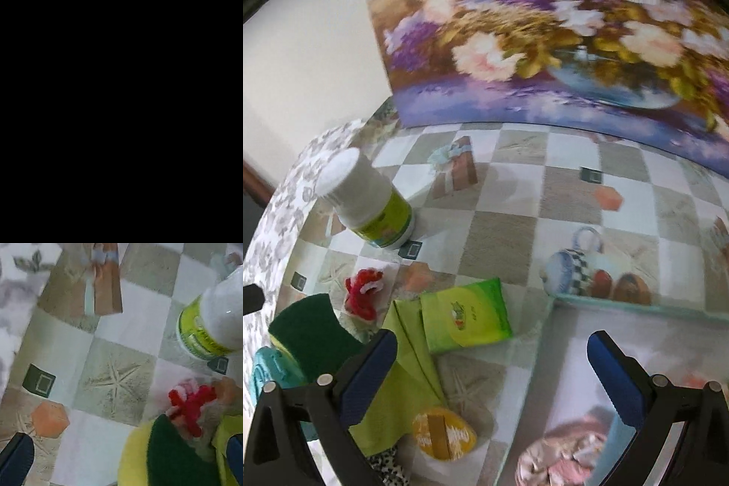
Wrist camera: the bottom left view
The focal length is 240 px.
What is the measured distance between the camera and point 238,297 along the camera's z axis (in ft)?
0.440

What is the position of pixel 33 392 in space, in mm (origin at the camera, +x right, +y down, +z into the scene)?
(-70, 22, 179)

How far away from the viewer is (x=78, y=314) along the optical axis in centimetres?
20.3

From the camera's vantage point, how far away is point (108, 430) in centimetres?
19.5

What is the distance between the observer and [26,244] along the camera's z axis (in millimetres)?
215

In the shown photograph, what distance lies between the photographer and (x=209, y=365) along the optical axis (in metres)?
0.228

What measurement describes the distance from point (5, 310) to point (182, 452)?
0.625 feet

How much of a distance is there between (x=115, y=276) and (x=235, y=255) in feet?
0.583

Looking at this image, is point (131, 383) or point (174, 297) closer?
point (131, 383)

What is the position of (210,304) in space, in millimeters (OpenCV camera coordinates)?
(65, -44, 162)

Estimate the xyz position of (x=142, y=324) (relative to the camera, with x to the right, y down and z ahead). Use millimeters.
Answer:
(20, -37, 221)

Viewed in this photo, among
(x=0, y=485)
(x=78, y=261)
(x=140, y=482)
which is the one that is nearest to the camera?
(x=0, y=485)

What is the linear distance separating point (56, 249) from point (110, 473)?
0.724 ft

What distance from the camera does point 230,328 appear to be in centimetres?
15.5

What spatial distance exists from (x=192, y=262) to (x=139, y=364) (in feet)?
0.466

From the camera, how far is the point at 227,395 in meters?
0.226

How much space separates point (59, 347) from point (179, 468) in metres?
0.132

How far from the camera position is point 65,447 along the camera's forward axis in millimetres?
183

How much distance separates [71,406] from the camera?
7.51 inches

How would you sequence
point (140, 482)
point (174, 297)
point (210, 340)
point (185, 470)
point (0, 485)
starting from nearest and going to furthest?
point (0, 485), point (140, 482), point (185, 470), point (210, 340), point (174, 297)

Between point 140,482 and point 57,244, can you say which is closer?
point 140,482

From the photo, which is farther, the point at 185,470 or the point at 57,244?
the point at 57,244

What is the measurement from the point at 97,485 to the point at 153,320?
0.158 meters
